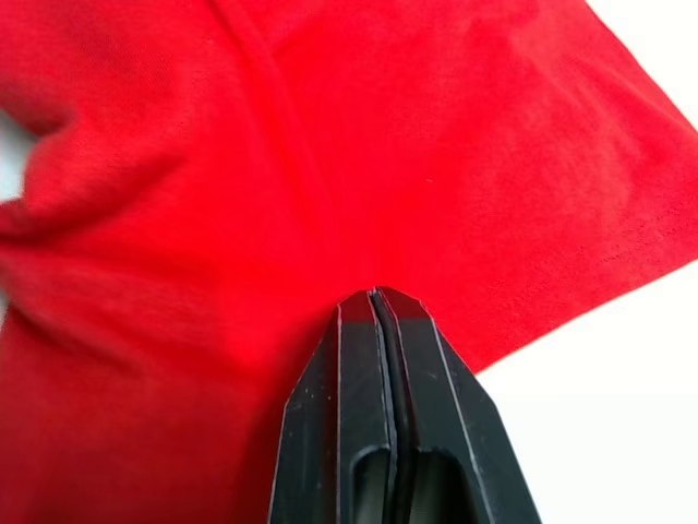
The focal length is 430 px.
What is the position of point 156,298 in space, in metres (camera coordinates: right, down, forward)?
(-0.038, 0.008, 0.083)

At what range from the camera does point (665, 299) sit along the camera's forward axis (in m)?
0.12

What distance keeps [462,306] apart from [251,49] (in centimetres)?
8.4

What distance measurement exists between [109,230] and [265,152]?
39 mm

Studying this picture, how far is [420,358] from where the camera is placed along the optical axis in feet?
0.22

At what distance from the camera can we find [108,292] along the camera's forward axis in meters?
0.08

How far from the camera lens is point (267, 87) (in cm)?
10.8

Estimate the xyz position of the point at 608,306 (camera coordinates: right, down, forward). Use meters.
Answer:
(0.069, 0.013, 0.113)

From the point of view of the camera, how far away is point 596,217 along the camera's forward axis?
0.12 meters

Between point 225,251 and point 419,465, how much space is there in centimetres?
5.7

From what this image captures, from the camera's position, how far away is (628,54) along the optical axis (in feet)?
0.57

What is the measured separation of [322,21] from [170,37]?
0.05 m

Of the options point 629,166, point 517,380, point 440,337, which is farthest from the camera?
point 629,166

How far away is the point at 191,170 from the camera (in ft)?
0.30

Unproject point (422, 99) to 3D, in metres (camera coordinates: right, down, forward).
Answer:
(0.021, -0.046, 0.124)

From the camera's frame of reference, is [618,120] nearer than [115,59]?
No

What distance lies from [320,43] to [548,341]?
0.10 metres

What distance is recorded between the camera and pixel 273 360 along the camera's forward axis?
0.09 meters

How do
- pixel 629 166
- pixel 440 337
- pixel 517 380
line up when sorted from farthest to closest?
pixel 629 166 > pixel 517 380 > pixel 440 337

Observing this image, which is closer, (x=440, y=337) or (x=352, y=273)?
(x=440, y=337)

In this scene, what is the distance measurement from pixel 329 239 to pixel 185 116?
4.3cm

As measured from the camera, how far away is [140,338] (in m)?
0.08

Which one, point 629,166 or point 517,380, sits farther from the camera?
point 629,166
